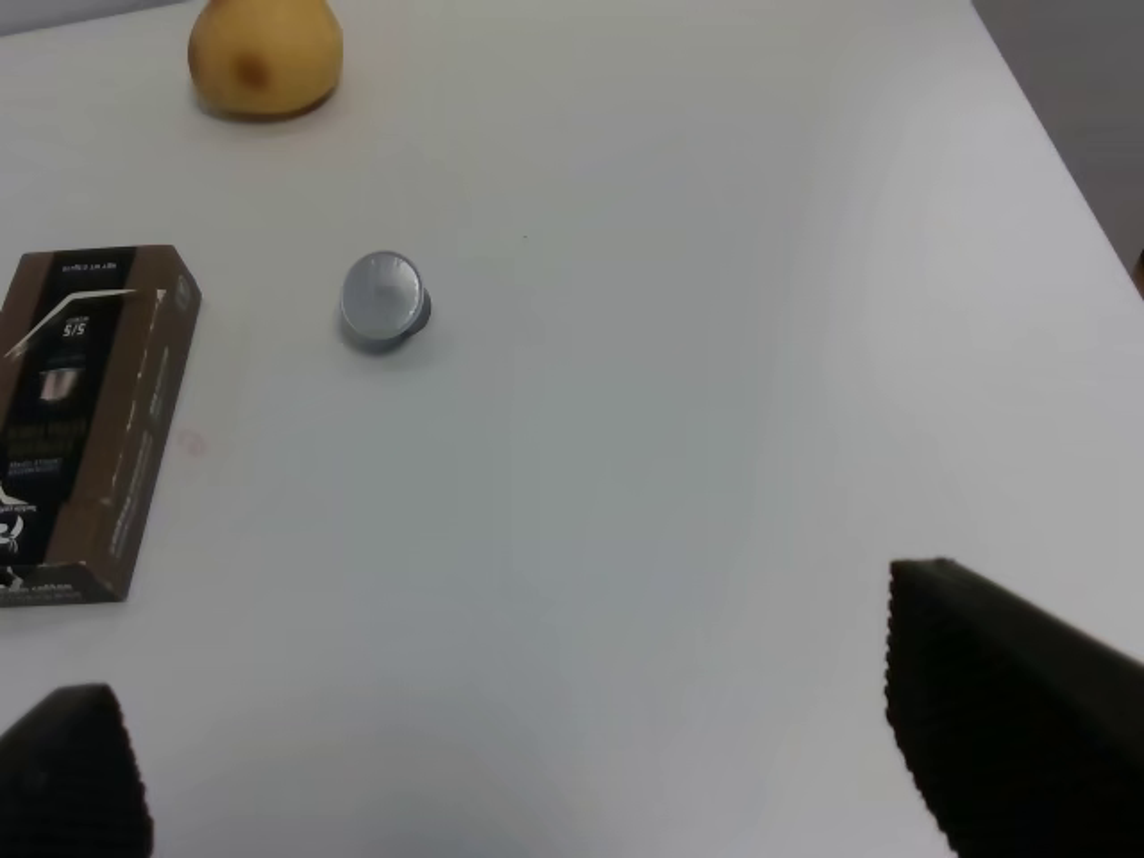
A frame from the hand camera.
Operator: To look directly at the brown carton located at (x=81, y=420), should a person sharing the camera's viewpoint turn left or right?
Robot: Left
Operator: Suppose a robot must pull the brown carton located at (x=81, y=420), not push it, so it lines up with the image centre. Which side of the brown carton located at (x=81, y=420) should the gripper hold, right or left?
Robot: Right
